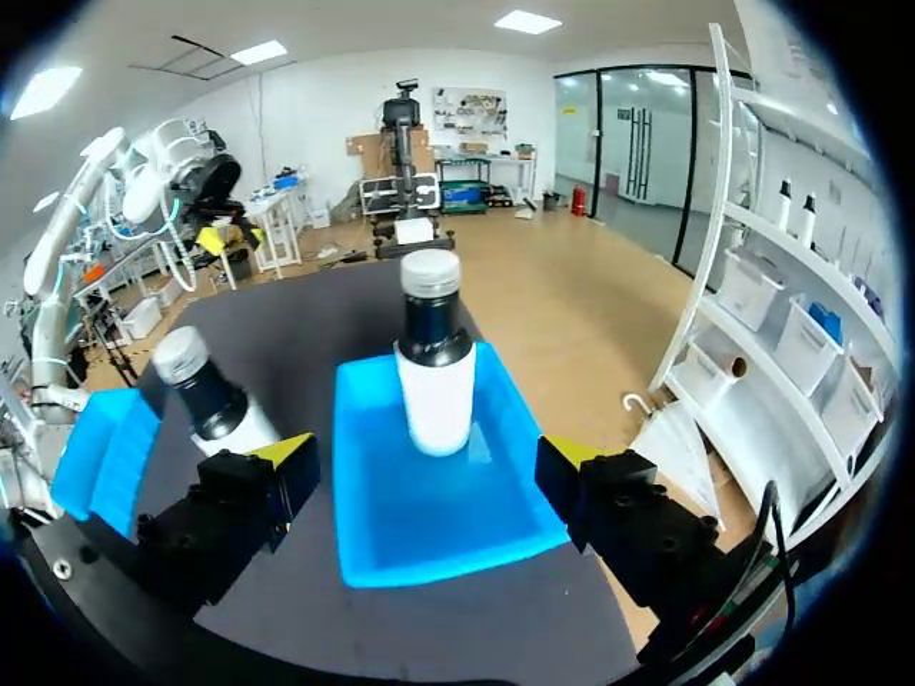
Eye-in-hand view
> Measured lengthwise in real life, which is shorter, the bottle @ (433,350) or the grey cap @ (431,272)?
The grey cap.
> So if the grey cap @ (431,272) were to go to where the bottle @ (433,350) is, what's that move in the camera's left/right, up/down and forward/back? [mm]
Right: 1 mm / down: 51 mm / forward: 29 mm.
